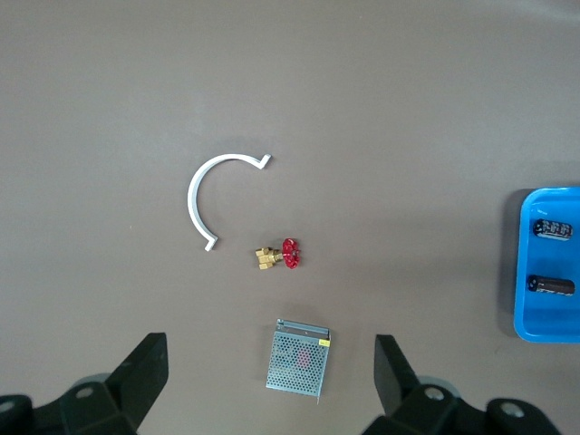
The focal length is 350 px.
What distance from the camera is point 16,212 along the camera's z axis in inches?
25.93

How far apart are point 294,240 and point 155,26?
44.1 cm

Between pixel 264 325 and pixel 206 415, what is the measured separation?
223 mm

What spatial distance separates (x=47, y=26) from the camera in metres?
0.612

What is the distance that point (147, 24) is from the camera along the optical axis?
60.0 cm

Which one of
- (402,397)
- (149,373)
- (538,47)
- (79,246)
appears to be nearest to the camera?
(402,397)

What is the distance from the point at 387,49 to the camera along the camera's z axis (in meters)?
0.580

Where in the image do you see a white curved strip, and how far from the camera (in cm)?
(192, 196), 61.2 cm

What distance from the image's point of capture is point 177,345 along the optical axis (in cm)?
67.2

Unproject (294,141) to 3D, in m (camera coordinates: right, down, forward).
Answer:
(0.002, -0.138, 0.609)

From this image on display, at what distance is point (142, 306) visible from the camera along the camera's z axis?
2.187 ft

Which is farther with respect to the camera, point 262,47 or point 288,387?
point 288,387

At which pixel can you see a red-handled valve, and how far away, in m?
[279,258], 0.616 m

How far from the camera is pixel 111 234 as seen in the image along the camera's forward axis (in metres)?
0.652

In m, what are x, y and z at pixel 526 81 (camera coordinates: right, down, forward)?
(0.385, -0.231, 0.572)

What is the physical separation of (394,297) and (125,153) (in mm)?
551

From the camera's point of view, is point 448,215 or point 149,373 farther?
point 448,215

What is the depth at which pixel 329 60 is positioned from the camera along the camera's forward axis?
589mm

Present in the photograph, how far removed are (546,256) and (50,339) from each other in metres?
0.938

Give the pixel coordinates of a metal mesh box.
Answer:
(299, 360)
